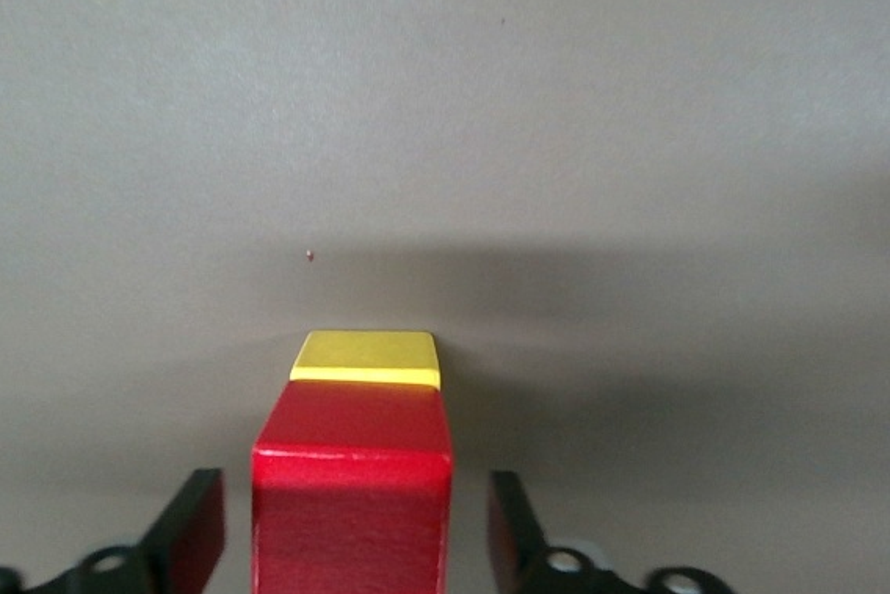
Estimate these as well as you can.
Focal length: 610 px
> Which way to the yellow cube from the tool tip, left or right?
Should be right.
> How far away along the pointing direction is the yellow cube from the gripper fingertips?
2.0 inches along the approach axis.
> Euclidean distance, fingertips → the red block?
The gap is 1.1 inches.
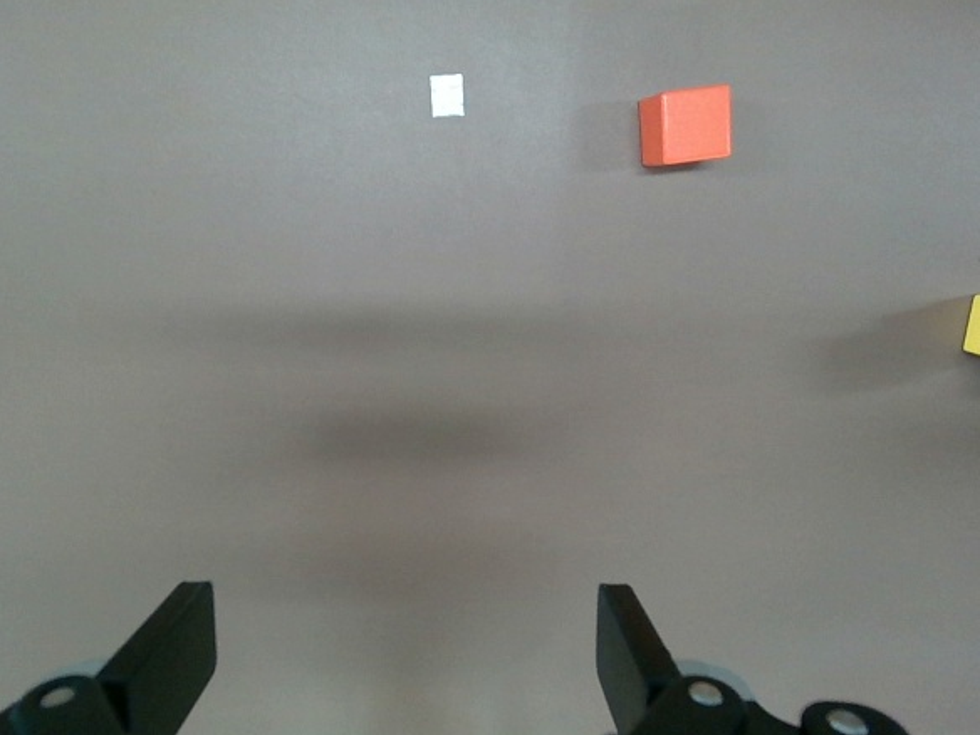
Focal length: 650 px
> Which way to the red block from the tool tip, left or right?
Should be right.
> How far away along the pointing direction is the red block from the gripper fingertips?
12.4 inches along the approach axis.
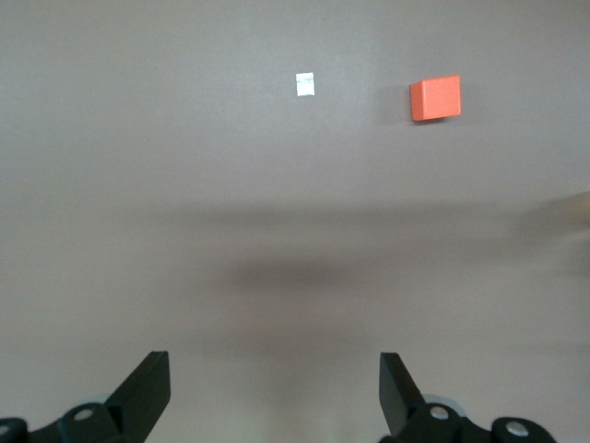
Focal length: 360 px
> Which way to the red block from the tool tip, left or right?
Should be right.
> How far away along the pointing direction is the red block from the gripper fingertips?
12.5 inches along the approach axis.
